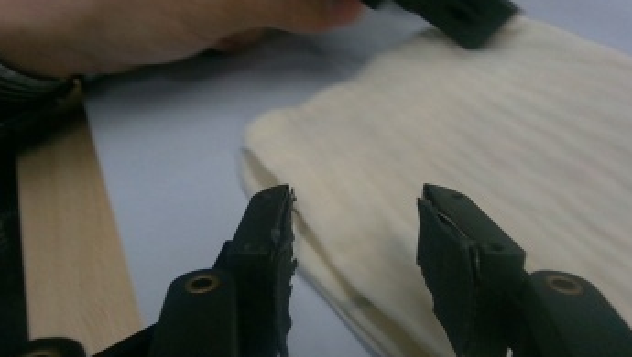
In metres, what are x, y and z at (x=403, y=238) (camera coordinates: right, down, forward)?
(0.027, 0.018, 0.120)

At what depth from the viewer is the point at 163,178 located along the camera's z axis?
0.563 feet

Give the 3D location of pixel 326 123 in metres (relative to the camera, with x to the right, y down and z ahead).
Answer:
(0.005, -0.023, 0.169)

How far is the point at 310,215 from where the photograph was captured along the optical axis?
0.133 metres

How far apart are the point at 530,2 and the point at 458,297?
0.183 meters

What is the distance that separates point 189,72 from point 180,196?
0.078 meters

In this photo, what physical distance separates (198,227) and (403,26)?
141mm

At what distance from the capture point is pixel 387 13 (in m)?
0.212

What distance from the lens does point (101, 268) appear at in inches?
6.12

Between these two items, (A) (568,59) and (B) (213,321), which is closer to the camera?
(B) (213,321)

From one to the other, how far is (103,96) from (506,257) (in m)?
0.211

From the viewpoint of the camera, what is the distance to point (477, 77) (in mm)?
173

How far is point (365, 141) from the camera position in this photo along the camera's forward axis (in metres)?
0.161

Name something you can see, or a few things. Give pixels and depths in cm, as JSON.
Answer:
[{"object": "towel", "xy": [528, 130], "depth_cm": 15.2}]

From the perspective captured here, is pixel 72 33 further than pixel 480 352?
Yes

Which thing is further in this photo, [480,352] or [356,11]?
[356,11]

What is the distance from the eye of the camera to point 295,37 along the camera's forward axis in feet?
0.699

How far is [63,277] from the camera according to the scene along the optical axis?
15.8 cm
